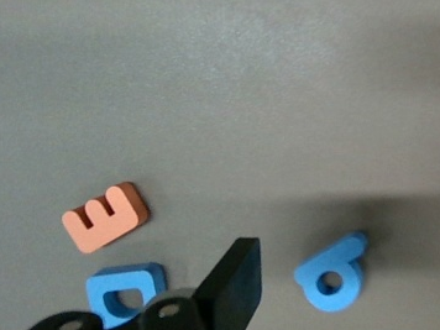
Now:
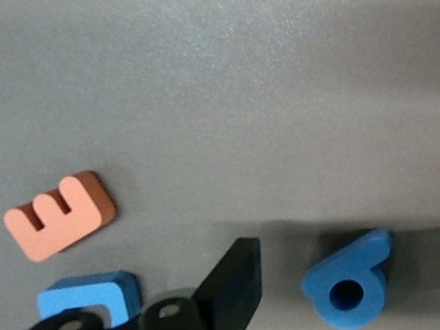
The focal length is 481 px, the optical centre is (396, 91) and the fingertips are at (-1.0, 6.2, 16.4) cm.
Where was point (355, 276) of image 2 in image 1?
[336, 268]
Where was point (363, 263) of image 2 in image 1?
[343, 258]
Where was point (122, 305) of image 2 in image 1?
[153, 290]
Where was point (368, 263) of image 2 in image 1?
[347, 258]
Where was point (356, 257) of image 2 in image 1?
[337, 253]
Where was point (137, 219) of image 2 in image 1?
[165, 220]
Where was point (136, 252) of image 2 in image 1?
[163, 247]
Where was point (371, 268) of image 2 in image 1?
[349, 262]
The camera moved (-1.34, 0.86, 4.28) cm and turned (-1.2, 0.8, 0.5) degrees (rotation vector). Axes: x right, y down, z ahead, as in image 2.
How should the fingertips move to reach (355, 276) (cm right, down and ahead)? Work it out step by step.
Match in image 1: (336, 268)
Lens distortion: small
Without the rotation = (336, 268) rotated by (1.2, -0.8, -0.5) degrees = (331, 257)
Shift in x = 331 - 355 = -24 px
Pixels from centre = 331 - 396 = -65 px
Depth = (focal length * move right - pixels from centre * move ahead) / shift = (481 * (-1.34) - (-65) * 4.28) / (-24) = (-644.54 - (-278.2)) / (-24) = -366.34 / (-24) = 15.3 cm
Right of the camera = (x - centre x) * depth / focal length = (355 - 396) * 15.3 / 481 = -1.3 cm
Down from the camera = (y - centre y) * depth / focal length = (276 - 91) * 15.3 / 481 = 5.9 cm
From the fingertips = (right, down, depth) - fingertips = (-1.3, 5.9, 15.3) - (-1.0, 6.2, 16.4) = (-0.3, -0.3, -1.1) cm
Would closing now pinch that exact spot? yes
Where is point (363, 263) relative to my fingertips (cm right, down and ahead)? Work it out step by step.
Match in image 1: (343, 258)
Lens distortion: small
Without the rotation = (343, 258) rotated by (1.2, -0.8, -0.5) degrees = (338, 248)
Shift in x = 338 - 363 = -25 px
Pixels from centre = 338 - 396 = -58 px
Depth = (focal length * move right - pixels from centre * move ahead) / shift = (481 * (-1.34) - (-58) * 4.28) / (-25) = (-644.54 - (-248.24)) / (-25) = -396.3 / (-25) = 15.9 cm
Right of the camera = (x - centre x) * depth / focal length = (363 - 396) * 15.9 / 481 = -1.1 cm
Down from the camera = (y - centre y) * depth / focal length = (263 - 91) * 15.9 / 481 = 5.7 cm
From the fingertips = (right, down, depth) - fingertips = (-1.1, 5.7, 15.9) - (-1.0, 6.2, 16.4) = (-0.1, -0.5, -0.5) cm
Would closing now pinch that exact spot? yes
